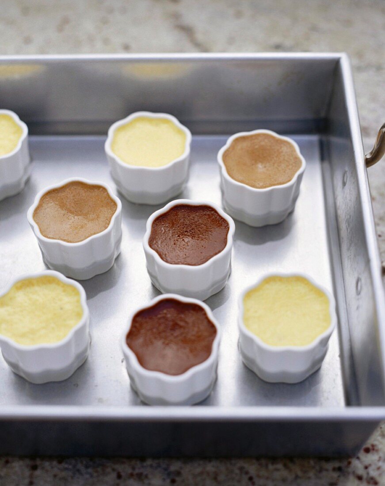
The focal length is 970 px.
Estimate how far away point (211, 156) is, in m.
0.792
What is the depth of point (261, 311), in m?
0.655
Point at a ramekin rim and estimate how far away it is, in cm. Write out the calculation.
Position in the image: (288, 347)
Edges: (238, 311), (336, 319)
Size in the image = √((336 - 238)² + (319 - 311)²) = 98 px
True size ≈ 6.4 cm
Depth = focal length · true size / size in the image = 970 · 6.4 / 98 = 63.3 cm
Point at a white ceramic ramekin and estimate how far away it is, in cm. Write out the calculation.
Position in the image: (170, 383)
Edges: (161, 404), (194, 299)
Size in the image = √((194 - 161)² + (404 - 299)²) = 110 px
True size ≈ 7.1 cm
Depth = focal length · true size / size in the image = 970 · 7.1 / 110 = 62.6 cm
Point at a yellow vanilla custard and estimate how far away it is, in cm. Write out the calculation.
Position in the image: (287, 311)
Edges: (244, 308), (329, 314)
Size in the image = √((329 - 244)² + (314 - 308)²) = 85 px
True size ≈ 5.8 cm
Depth = focal length · true size / size in the image = 970 · 5.8 / 85 = 66.2 cm
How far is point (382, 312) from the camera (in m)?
0.608
